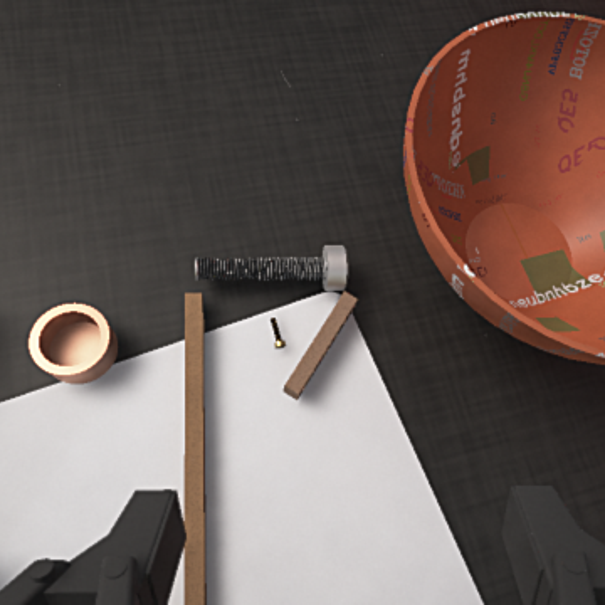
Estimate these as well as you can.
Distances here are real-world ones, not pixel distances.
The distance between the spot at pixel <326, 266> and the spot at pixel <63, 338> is 170 mm.
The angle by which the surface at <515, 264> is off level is 0 degrees.
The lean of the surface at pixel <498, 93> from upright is 31 degrees.
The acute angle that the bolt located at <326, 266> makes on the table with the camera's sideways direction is 3 degrees.
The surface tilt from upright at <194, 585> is 90 degrees.
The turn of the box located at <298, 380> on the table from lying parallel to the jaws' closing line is 59 degrees.
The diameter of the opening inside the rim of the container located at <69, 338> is 34 mm.
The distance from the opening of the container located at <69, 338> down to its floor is 19 mm.
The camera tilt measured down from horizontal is 68 degrees.
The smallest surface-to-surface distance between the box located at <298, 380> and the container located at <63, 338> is 106 mm.
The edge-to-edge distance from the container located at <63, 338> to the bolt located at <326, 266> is 59 mm.
